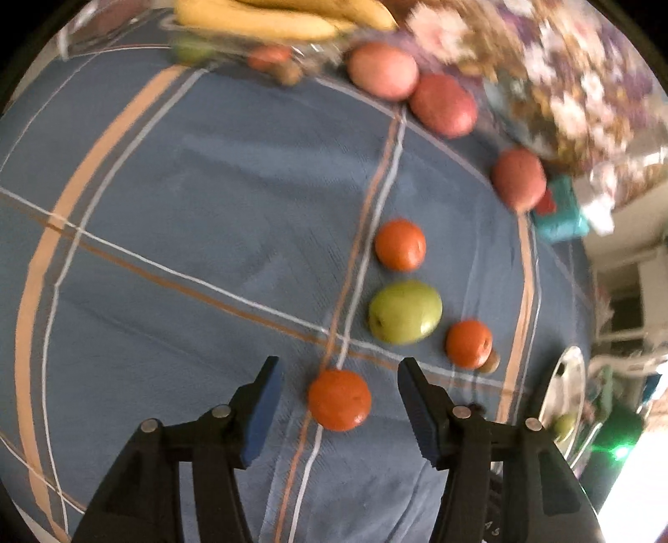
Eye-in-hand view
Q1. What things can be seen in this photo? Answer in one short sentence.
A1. There are bananas, several orange and reddish fruits, a green fruit, a flowery arrangement or print, and black gripper fingers on a striped cloth.

Q2. Depth of the blue checked cloth located at 188,208 from the viewer?
A2. Roughly 135 millimeters.

Q3. distance from camera to the small orange located at 339,398?
A3. Roughly 133 millimeters.

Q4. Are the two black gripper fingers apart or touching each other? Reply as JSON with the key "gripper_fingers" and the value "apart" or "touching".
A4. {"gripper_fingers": "apart"}

Q5. I wonder if the spot at pixel 256,437 is further away from the camera than the spot at pixel 467,336.
A5. No.

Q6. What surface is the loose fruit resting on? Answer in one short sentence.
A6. The fruit is resting on a blue-grey cloth with crossing orange, brown and white stripes.

